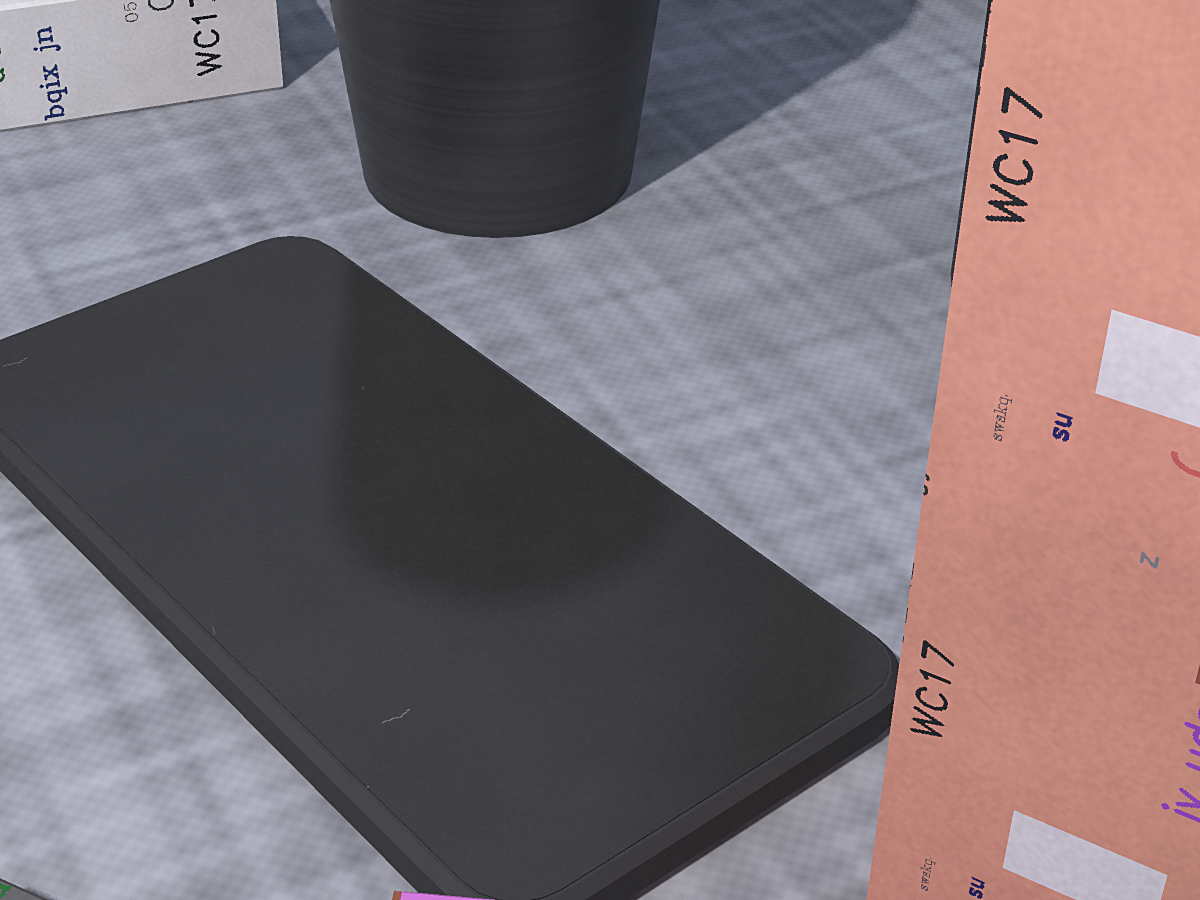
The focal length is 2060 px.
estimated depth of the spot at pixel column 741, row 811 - 267 mm
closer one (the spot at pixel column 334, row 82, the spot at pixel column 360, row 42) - the spot at pixel column 360, row 42
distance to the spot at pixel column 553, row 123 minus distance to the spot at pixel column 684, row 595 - 80 mm
